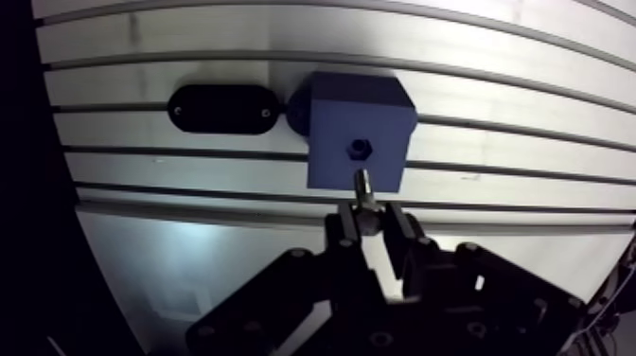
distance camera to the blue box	10.0 inches.
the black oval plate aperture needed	1.7 inches.
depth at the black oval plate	12.3 inches.
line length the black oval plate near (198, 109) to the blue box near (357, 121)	5.8 inches.
